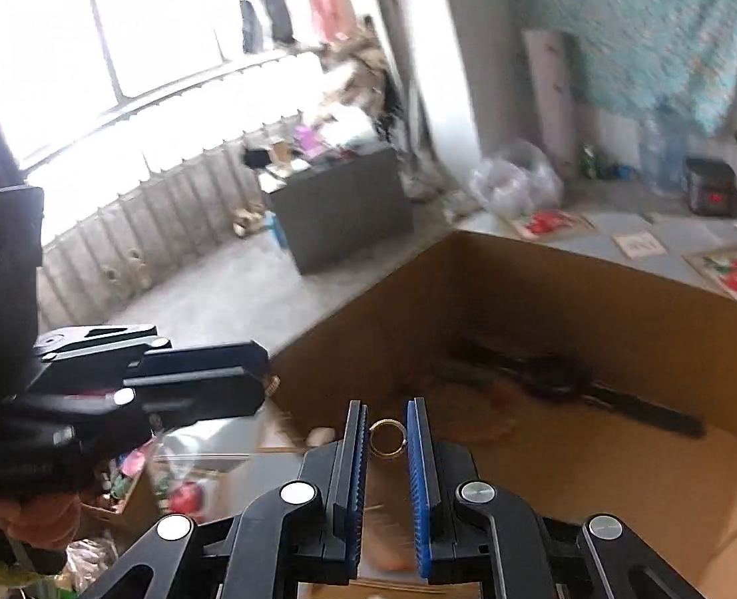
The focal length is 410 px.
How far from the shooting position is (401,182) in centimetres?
169.1

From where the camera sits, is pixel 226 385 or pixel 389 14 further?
pixel 389 14

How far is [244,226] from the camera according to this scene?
2.453 metres

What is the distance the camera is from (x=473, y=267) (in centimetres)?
36.3

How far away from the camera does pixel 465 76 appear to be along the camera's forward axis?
1.600m

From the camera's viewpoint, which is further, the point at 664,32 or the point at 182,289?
the point at 182,289

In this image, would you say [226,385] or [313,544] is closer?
[313,544]

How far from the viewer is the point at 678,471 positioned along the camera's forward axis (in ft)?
0.643

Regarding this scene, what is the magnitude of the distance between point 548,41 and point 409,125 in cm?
84.0

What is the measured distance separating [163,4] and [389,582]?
2.799 meters

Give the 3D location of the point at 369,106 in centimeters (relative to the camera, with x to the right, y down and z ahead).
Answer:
(-0.4, -94.5, 184.8)

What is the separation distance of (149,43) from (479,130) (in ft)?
6.437

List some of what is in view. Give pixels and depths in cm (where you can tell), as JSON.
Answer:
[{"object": "black wristwatch", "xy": [569, 383], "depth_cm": 28.9}, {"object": "small gold ring", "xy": [387, 435]}]

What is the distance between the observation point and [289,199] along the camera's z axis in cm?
156.8

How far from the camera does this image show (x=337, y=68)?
2.004m

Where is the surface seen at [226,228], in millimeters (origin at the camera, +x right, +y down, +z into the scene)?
(-917, -458, 2491)

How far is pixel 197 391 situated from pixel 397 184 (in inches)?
64.98

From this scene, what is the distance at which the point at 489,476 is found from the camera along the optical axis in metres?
0.251
